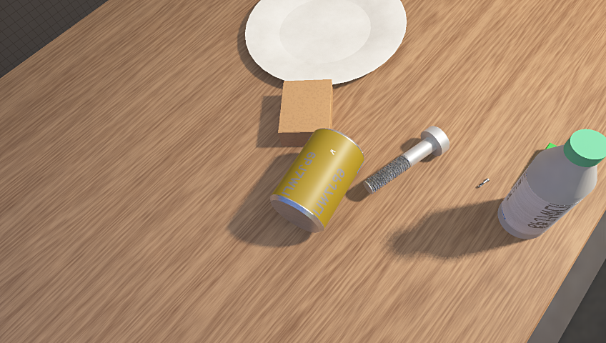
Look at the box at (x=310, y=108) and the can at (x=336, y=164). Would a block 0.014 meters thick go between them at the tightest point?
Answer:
No
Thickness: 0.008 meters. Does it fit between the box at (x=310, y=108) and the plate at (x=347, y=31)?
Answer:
No
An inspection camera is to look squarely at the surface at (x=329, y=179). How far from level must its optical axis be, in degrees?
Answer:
54°
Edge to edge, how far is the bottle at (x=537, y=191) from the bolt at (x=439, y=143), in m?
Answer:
0.088 meters
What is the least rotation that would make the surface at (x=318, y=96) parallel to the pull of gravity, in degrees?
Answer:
90°
